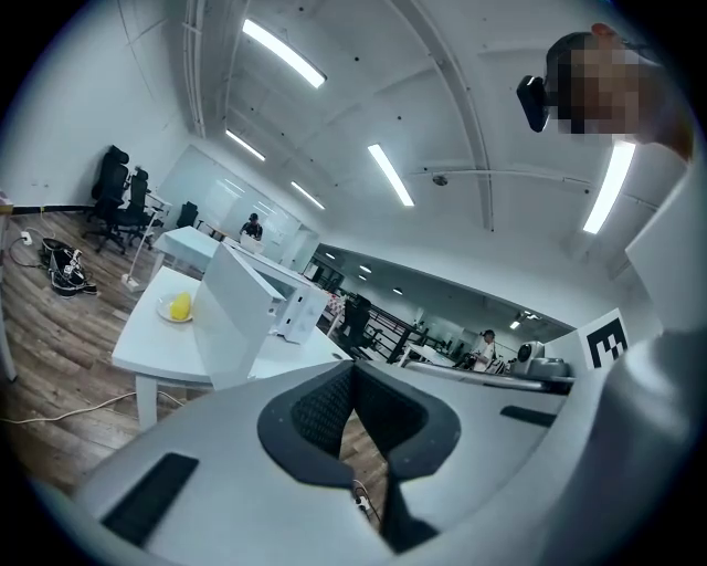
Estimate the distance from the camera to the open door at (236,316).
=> ~0.26m.
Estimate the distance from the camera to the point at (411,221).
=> ~3.92m.
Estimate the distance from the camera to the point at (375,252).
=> ~4.39m.
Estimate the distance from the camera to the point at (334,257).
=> ~6.21m.
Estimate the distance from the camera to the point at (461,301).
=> ~4.78m.
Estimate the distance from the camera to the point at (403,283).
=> ~5.46m.
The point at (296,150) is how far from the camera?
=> ~3.93m.
